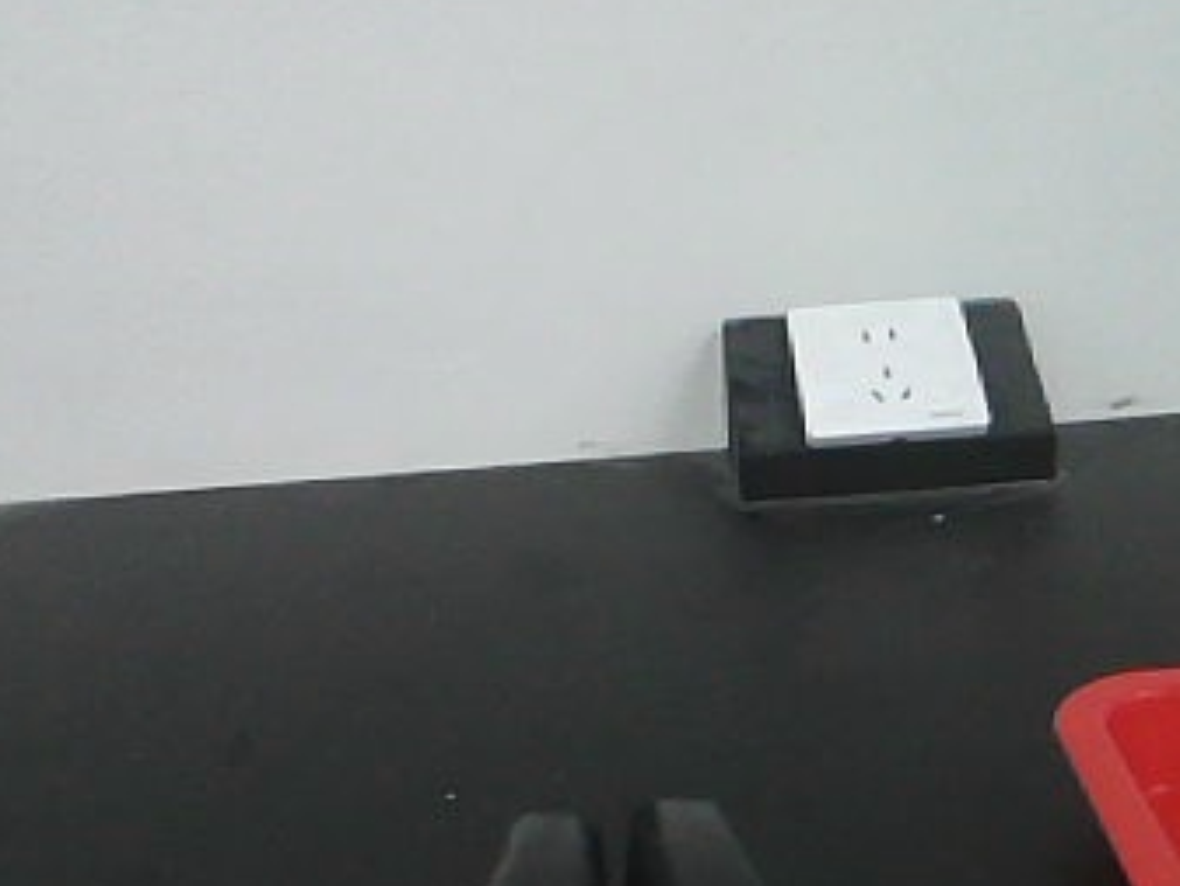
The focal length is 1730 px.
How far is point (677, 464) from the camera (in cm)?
87.8
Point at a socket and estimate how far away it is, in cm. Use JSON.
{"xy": [884, 369], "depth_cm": 83.1}
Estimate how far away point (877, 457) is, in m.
0.805
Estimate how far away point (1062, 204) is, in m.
0.864
